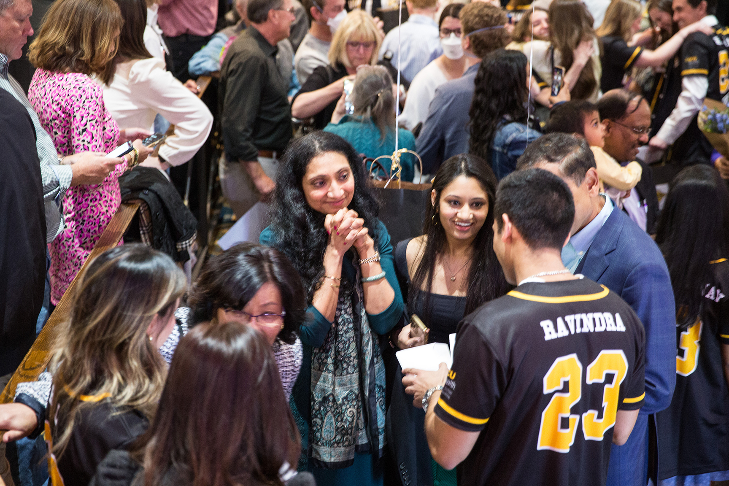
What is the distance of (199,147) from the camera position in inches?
156

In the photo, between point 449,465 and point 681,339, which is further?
point 681,339

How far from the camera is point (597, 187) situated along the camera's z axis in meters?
2.54

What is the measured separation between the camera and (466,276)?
106 inches

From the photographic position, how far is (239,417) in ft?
4.59

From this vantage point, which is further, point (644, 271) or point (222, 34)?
point (222, 34)

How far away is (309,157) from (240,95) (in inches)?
82.4

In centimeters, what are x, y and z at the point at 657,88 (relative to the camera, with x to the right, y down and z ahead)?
(249, -131, 571)

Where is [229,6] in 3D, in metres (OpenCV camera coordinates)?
(-1.42, -2.48, 7.08)

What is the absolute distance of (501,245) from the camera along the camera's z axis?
2016mm

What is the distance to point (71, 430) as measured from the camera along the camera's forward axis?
1.52 m

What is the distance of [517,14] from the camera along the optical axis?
256 inches

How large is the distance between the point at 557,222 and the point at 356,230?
837 millimetres

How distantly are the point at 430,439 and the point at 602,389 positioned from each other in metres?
0.51

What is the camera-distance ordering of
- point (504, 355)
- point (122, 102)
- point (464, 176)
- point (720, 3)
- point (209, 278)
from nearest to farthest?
point (504, 355) < point (209, 278) < point (464, 176) < point (122, 102) < point (720, 3)

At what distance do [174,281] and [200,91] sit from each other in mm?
3325

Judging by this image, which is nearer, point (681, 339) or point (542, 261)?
point (542, 261)

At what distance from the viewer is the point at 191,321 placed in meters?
2.20

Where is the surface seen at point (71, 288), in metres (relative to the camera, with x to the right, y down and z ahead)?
(-1.14, 0.18, 2.62)

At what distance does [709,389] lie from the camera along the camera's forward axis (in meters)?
3.06

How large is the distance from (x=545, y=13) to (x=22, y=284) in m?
4.82

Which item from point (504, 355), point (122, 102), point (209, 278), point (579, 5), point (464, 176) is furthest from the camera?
point (579, 5)

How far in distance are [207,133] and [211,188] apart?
79.3 inches
